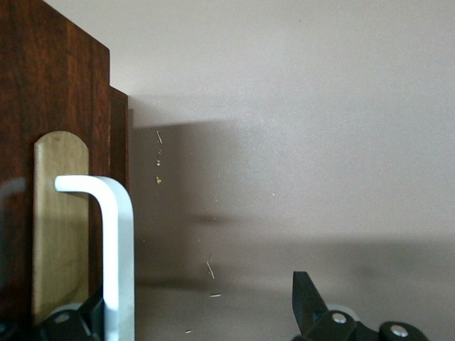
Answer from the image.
How far laterally do the gripper fingers have to travel to be aligned with the handle at (112, 197), in centimetres? Use a full sentence.
The left/right gap between the gripper fingers and the handle at (112, 197) measures 4.0cm left.
What up/down adjustment of the end effector, in its own frame, centers it on the handle at (112, 197), in centimetres? Use a full sentence.
The TCP, moving up or down in the tool frame to center on the handle at (112, 197), needs to go 5.6cm up.
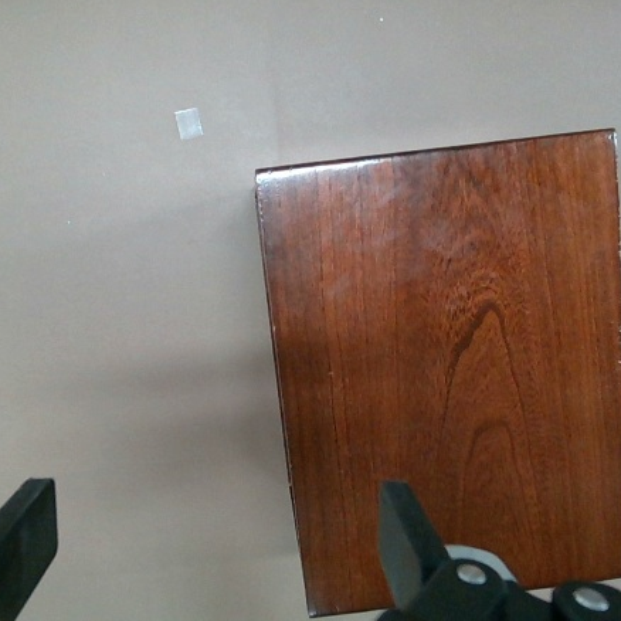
How far laterally do the gripper fingers have to travel to be aligned with the block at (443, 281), in centimetres? Use a full sentence.
The left/right gap between the gripper fingers and the block measures 14.5cm right.
What up/down adjustment of the end effector, in its own frame, centers it on the block, in centimetres? Use a full sentence.
The TCP, moving up or down in the tool frame to center on the block, needs to go 4.6cm up.
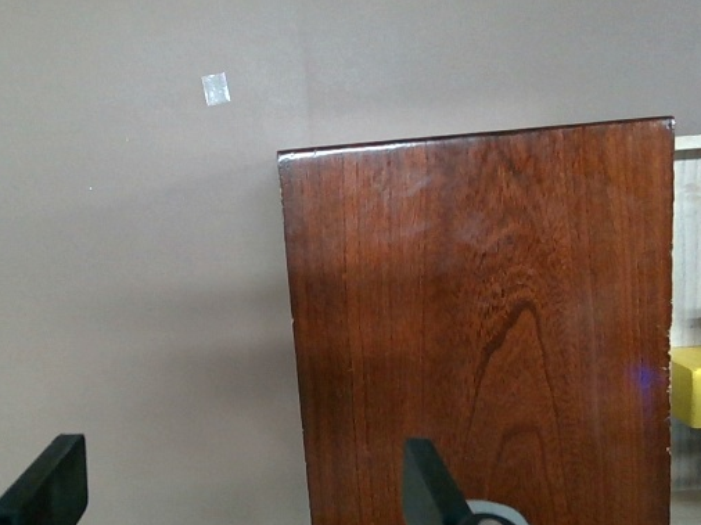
How far laterally do the gripper fingers have to travel to be aligned with the yellow block, in centimetres? Use a full sentence.
The left/right gap between the gripper fingers and the yellow block measures 34.2cm right.
